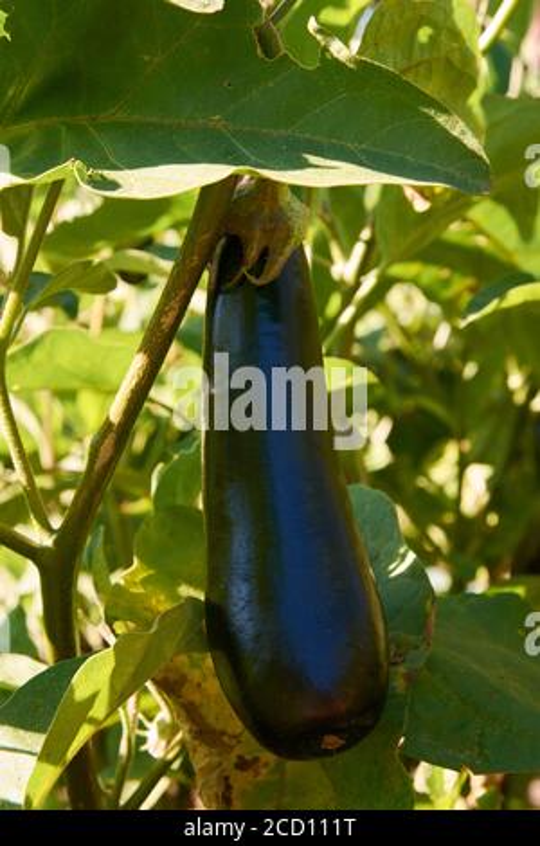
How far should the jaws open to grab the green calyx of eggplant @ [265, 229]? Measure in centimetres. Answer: 4.1cm
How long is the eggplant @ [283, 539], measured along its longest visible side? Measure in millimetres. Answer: 210mm
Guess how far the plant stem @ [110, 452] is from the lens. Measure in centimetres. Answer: 94.1cm
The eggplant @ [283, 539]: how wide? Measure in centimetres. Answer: 6.0cm
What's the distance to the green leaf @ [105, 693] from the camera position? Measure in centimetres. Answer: 87.3cm
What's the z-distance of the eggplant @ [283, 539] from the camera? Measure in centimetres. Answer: 91.7cm
